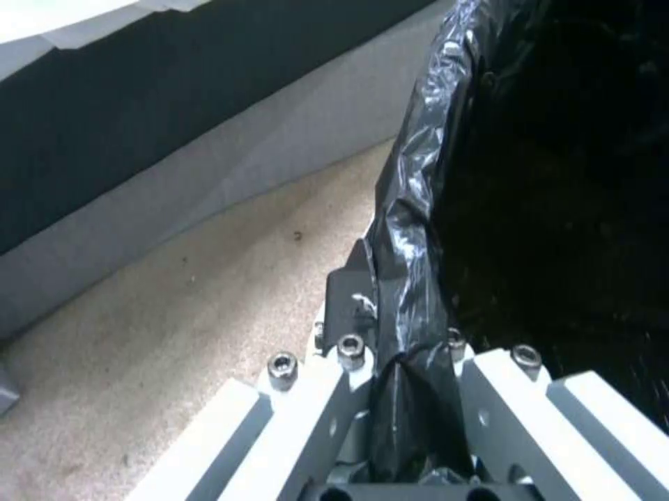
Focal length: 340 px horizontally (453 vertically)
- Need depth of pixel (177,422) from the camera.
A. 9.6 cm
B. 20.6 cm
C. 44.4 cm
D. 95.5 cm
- C
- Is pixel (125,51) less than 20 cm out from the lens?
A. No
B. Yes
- A
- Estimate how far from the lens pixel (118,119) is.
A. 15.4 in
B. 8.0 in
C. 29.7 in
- A
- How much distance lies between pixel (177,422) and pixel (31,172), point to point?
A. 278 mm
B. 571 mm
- A
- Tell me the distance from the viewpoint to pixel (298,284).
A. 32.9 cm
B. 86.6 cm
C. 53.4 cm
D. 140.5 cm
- C
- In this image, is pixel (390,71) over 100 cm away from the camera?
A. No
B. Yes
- A
